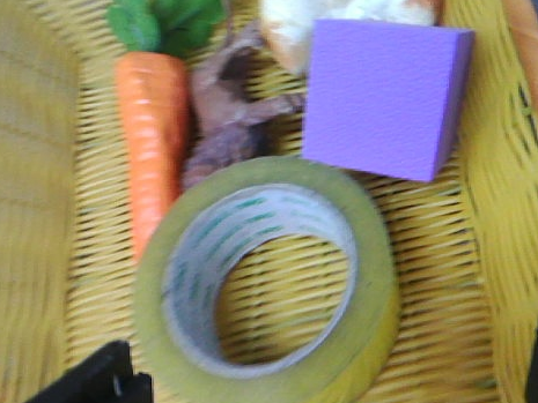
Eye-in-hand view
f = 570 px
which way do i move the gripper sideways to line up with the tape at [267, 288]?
left
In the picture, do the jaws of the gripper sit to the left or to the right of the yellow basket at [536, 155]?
left
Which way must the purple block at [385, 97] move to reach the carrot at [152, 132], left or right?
left
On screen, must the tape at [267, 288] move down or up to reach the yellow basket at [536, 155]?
up
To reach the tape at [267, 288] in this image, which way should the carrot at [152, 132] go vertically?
down
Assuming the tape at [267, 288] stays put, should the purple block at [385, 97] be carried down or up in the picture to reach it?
down
